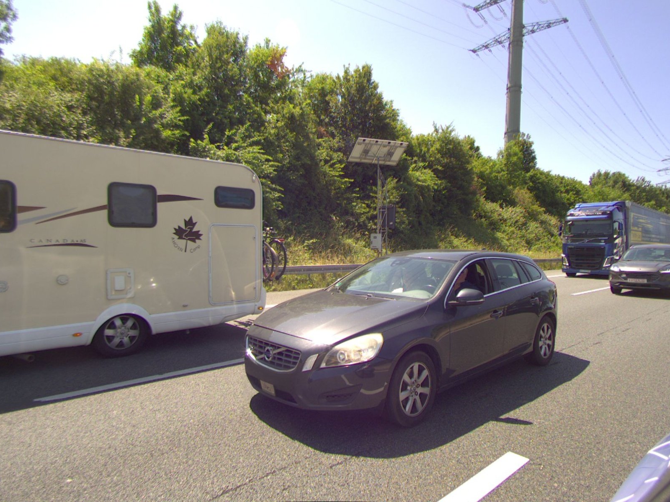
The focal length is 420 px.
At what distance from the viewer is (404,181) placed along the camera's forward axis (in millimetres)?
29594

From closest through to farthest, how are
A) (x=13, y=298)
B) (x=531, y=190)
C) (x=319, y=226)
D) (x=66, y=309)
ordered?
(x=13, y=298) < (x=66, y=309) < (x=319, y=226) < (x=531, y=190)

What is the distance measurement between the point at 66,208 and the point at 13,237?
0.64 m

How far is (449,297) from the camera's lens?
16.0 ft

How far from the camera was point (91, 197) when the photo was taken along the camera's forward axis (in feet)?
17.2

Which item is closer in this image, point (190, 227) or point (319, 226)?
point (190, 227)

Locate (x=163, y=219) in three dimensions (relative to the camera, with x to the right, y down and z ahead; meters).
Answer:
(-2.42, -0.43, 5.84)

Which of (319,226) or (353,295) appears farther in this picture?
(319,226)

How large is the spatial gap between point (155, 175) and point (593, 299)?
12.0 metres

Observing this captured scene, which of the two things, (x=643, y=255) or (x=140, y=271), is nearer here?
(x=140, y=271)

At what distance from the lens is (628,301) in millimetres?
11680

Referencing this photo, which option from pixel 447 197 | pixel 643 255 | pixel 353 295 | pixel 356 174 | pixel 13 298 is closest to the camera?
pixel 353 295

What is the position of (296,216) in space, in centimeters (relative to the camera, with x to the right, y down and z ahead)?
(-201, -173, 2183)

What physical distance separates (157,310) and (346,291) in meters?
2.84

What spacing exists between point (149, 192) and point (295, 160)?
54.9ft

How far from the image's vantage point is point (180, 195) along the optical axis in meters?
6.01

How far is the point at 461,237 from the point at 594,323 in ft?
74.3

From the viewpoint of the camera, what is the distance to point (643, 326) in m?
7.94

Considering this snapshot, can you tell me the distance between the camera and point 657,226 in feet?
88.2

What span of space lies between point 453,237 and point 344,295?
1073 inches

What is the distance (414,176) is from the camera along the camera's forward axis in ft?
101

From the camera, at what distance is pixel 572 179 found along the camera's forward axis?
61.9 m

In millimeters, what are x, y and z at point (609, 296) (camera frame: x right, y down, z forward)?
(8368, 1338, 12841)
